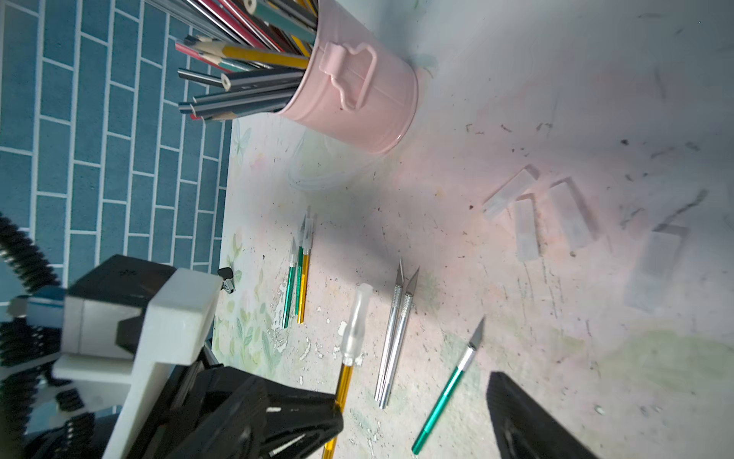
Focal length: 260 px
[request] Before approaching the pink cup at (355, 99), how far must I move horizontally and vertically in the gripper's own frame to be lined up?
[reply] 1 cm to the left, 9 cm up.
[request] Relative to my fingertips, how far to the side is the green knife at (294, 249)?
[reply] 12 cm to the left.
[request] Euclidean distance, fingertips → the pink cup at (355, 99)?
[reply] ~19 cm.
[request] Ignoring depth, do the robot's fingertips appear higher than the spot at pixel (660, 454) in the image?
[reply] Yes.
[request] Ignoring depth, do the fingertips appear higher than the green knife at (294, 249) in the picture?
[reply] No.
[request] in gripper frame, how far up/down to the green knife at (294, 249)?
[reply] 10 cm down.
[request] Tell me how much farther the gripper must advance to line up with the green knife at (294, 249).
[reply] ~28 cm.
